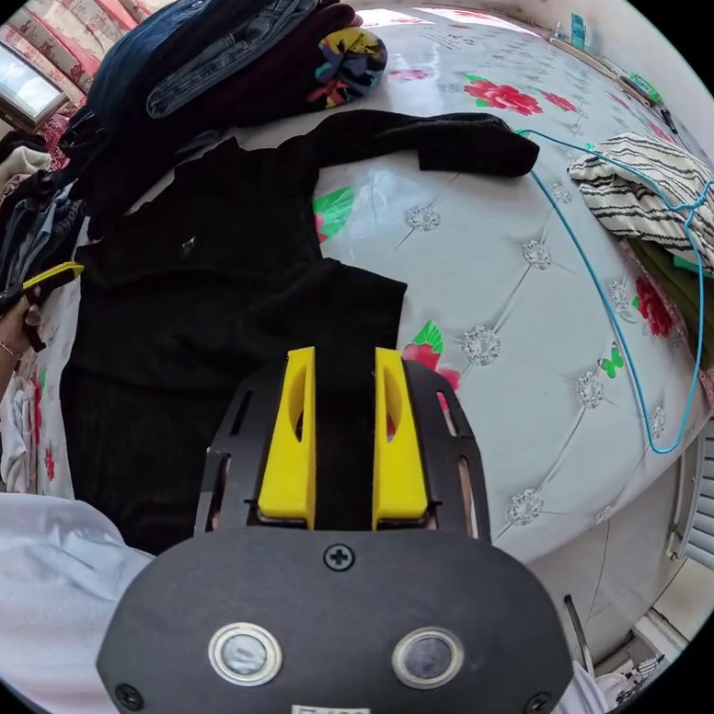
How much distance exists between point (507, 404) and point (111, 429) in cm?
52.0

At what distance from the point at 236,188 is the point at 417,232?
26.6 cm

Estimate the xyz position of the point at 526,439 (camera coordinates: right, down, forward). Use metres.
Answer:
(0.157, 0.074, 0.203)

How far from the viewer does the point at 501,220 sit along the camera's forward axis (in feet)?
0.809

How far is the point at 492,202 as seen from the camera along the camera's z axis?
25.2 cm

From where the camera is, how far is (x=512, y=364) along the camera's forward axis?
0.719 feet

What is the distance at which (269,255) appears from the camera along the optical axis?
0.901 feet

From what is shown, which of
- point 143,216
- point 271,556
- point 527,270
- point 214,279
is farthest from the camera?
point 143,216

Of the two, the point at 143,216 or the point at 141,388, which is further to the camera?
the point at 143,216

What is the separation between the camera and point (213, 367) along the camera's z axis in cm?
25.8

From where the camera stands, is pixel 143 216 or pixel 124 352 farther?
pixel 143 216

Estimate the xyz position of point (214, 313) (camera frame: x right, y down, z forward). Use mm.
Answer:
(-168, -52, 274)

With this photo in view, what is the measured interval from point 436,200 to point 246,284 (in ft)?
0.800

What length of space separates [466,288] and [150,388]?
1.306ft

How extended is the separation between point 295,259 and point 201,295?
0.135 metres

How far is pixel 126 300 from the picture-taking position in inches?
12.27

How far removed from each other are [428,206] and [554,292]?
0.167 m

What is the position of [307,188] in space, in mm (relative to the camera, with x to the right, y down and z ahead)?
(-58, -213, 280)

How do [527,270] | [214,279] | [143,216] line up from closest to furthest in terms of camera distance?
[527,270] → [214,279] → [143,216]

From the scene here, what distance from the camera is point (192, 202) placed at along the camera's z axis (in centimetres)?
32.3

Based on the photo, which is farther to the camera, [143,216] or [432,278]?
[143,216]

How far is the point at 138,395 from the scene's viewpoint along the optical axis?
27.3cm

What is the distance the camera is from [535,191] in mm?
248
